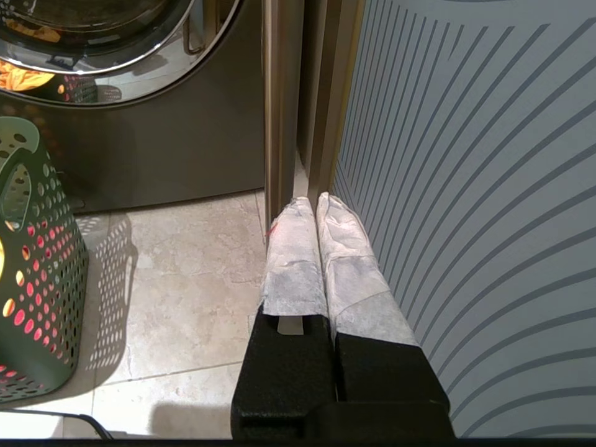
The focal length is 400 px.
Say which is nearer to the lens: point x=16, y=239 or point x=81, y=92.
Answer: point x=16, y=239
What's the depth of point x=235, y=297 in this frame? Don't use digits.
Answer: seventy-nine centimetres
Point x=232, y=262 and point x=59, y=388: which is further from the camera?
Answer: point x=232, y=262
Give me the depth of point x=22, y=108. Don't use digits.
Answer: sixty-six centimetres
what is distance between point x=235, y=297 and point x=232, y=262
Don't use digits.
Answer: eight centimetres
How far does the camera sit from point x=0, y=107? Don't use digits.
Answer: sixty-five centimetres
